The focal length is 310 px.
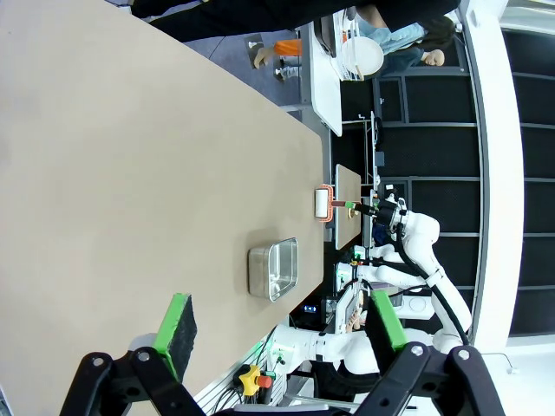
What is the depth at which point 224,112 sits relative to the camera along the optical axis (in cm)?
56.7

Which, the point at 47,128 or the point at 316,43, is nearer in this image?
the point at 47,128

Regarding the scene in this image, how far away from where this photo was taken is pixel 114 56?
32.4 centimetres

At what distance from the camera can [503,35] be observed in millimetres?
3418

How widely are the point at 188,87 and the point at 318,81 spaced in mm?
938

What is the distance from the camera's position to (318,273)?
1.183 metres

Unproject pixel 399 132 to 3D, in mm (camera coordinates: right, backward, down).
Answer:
(1850, -4419, -1220)

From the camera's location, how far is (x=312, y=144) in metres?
1.116

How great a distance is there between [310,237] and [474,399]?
99.7cm

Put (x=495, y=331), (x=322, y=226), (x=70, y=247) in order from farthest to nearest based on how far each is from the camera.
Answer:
1. (x=495, y=331)
2. (x=322, y=226)
3. (x=70, y=247)

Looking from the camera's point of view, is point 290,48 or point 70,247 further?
point 290,48

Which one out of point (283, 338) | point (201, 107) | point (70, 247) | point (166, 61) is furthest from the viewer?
point (283, 338)

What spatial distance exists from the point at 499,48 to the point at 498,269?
10.711ft

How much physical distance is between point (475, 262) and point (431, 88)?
2680 millimetres

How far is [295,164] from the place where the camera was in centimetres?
93.4

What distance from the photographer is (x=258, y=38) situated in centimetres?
264.2

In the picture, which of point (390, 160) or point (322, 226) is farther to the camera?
point (390, 160)

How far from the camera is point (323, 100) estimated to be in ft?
4.379

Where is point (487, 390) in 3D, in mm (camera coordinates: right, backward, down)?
(74, -80, 62)

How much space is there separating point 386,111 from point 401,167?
912 millimetres

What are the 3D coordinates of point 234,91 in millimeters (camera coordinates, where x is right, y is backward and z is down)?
(-86, -601, -245)

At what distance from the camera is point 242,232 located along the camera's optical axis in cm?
63.7

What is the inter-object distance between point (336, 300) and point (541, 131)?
403.3 centimetres
